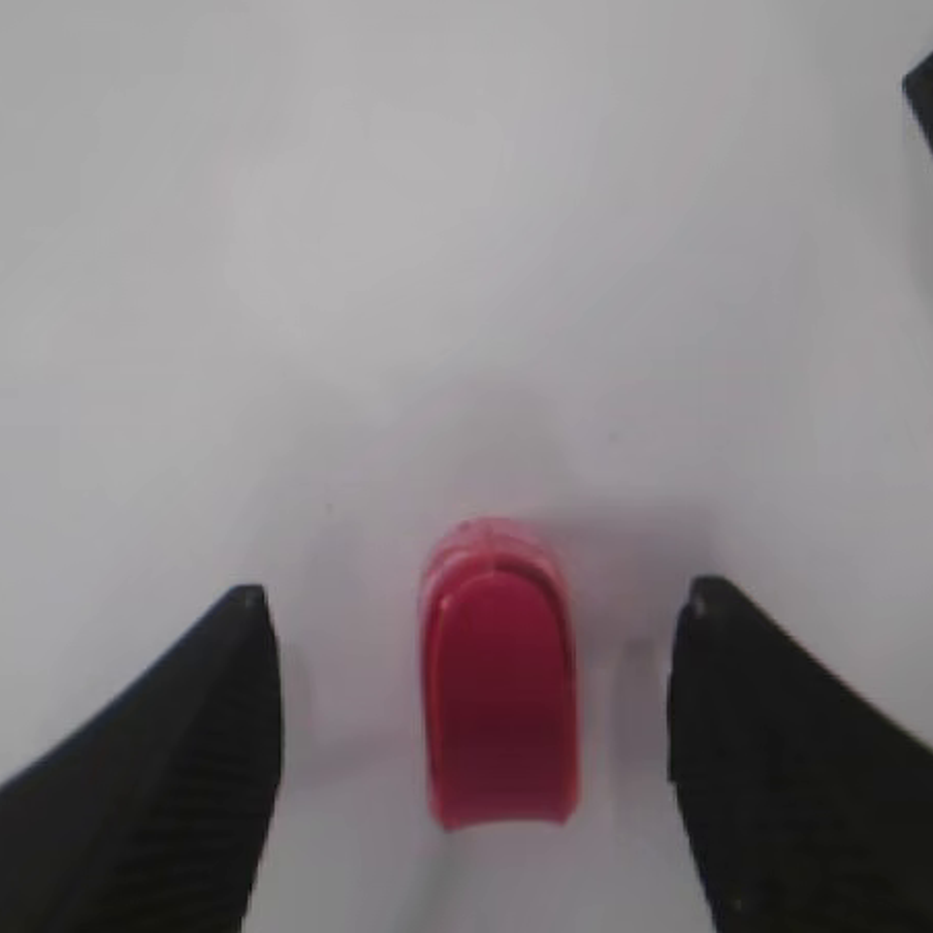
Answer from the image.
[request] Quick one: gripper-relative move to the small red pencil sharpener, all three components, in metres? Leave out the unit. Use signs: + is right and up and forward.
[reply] (0.003, -0.005, 0.002)
